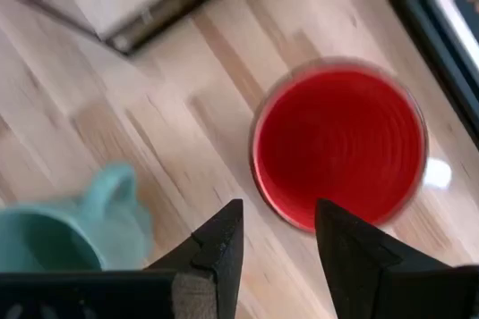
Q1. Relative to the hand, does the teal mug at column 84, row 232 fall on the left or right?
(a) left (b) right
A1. a

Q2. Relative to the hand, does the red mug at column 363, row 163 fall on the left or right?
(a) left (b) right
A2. b

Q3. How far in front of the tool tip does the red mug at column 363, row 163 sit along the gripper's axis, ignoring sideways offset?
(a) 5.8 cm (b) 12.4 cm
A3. a

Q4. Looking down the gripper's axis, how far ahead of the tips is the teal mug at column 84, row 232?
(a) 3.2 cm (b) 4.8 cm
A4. a

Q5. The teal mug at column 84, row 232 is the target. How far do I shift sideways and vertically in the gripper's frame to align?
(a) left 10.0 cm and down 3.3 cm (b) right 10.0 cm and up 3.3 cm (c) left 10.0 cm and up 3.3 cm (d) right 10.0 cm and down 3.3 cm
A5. a

